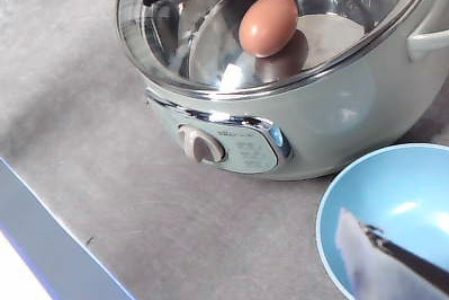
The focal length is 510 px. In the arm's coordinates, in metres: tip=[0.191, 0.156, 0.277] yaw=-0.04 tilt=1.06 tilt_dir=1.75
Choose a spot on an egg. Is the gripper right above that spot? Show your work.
Egg: pixel (269, 23)
Going straight down, the gripper lands: below the picture
Offset right in the picture: about 0.020 m
Offset up in the picture: about 0.263 m
Picture right, in the arm's axes = (cos(yaw), sin(yaw)) = (cos(-0.04), sin(-0.04)) = (0.999, -0.040)
Picture up, in the arm's axes = (-sin(yaw), cos(yaw)) = (0.040, 0.999)
Move = offset right * picture right + offset up * picture up = 0.020 * (0.999, -0.040) + 0.263 * (0.040, 0.999) = (0.030, 0.262) m
Target = tip + move = (0.191, 0.156) + (0.030, 0.262) = (0.221, 0.418) m
Distance to move = sqrt(0.030^2 + 0.262^2) = 0.264 m
Lined up (within 0.02 m)? 0.264 >= 0.02, so no
